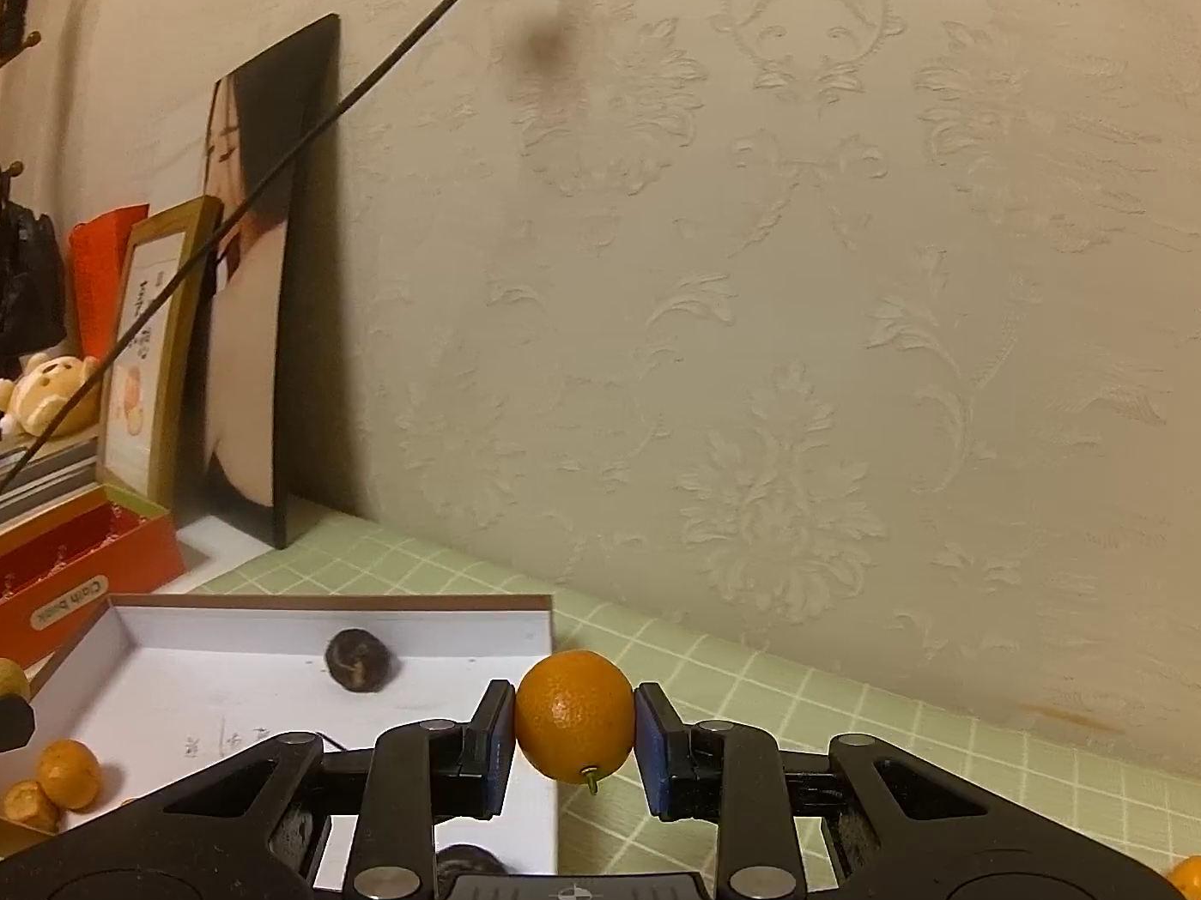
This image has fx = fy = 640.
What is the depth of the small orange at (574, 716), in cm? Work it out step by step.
Real size ≈ 2.9 cm
Endpoints: (554, 779), (596, 654)
Size in the image = √((596 - 554)² + (779 - 654)²) = 132 px
Depth = focal length × real size / size in the image = 640 × 2.9 / 132 = 14.1 cm
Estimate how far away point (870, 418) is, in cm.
33.5
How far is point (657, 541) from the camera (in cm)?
44.7
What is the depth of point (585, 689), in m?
0.133
